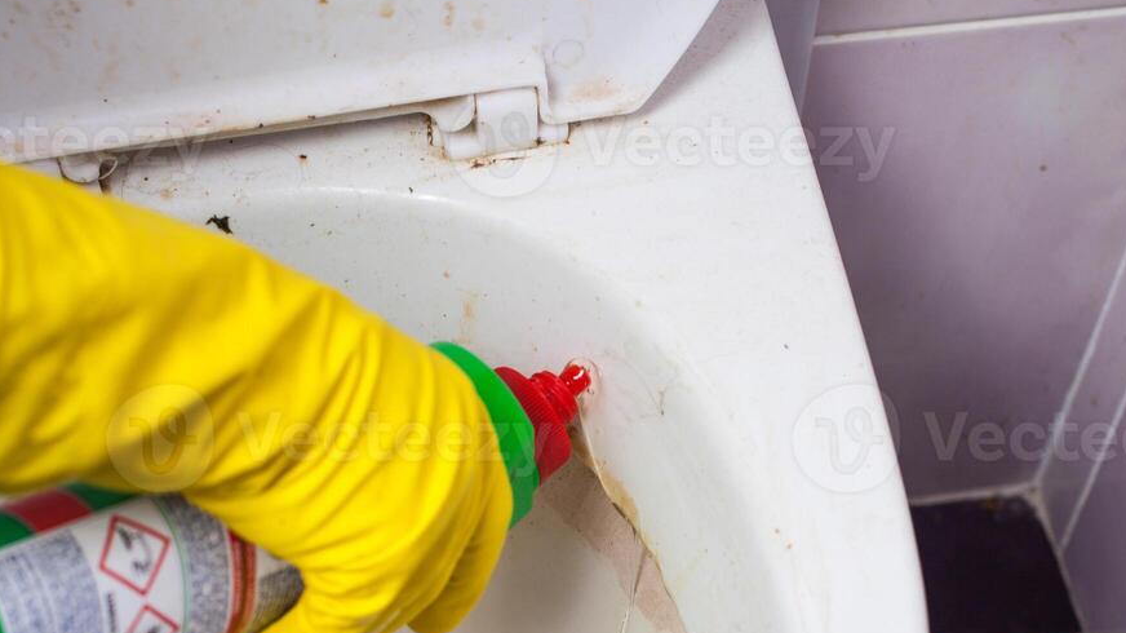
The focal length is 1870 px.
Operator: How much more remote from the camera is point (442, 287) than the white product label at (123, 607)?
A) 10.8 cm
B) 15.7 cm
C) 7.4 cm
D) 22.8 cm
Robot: B)
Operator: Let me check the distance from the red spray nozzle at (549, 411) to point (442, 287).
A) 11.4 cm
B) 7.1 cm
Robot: B)
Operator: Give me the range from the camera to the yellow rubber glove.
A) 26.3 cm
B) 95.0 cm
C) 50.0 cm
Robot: C)
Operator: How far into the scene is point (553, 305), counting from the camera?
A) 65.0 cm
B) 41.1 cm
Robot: A)
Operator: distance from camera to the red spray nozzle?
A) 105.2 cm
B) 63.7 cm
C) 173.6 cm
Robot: B)
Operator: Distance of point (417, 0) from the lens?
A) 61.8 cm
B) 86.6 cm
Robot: A)
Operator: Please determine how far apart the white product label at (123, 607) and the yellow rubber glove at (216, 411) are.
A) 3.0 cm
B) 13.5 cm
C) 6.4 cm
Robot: C)
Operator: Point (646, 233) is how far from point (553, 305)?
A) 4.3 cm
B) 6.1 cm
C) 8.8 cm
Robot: A)
